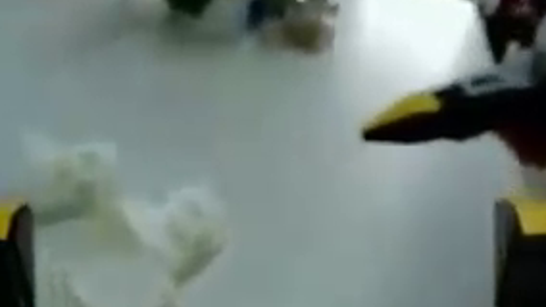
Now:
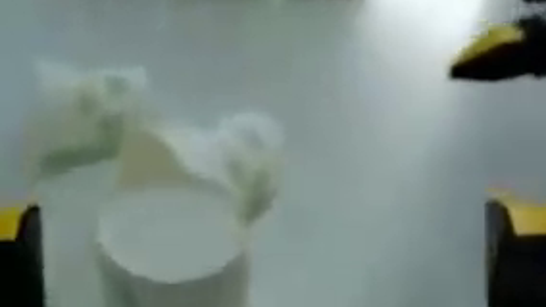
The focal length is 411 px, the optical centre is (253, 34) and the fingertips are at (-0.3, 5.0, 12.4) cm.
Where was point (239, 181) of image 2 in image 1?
[181, 245]
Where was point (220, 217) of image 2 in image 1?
[157, 279]
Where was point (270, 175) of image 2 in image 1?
[212, 237]
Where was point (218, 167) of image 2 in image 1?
[163, 236]
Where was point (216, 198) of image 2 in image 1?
[158, 262]
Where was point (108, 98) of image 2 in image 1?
[82, 170]
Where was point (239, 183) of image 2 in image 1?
[181, 247]
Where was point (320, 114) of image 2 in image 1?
[269, 178]
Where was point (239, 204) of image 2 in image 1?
[179, 264]
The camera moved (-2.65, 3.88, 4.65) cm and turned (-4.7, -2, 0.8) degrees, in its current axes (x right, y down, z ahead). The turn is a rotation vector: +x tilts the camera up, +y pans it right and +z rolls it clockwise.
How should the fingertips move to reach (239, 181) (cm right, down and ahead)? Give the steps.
Match in image 1: (181, 245)
Lens distortion: too large to triangulate
Estimated depth: about 20.5 cm
Right of the camera: about -0.7 cm
Down from the camera: about 7.7 cm
Offset = (right, down, depth) - fingertips = (-0.7, 7.7, 20.5) - (-0.3, 5.0, 12.4) = (-0.4, 2.7, 8.1) cm
Would the fingertips close on that exact spot? no
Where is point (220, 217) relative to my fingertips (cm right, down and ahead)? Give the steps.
Match in image 1: (157, 279)
Lens distortion: too large to triangulate
Estimated depth: about 13.2 cm
Right of the camera: about -1.2 cm
Down from the camera: about 6.4 cm
Offset = (right, down, depth) - fingertips = (-1.2, 6.4, 13.2) - (-0.3, 5.0, 12.4) = (-0.9, 1.4, 0.8) cm
Would the fingertips close on that exact spot? maybe
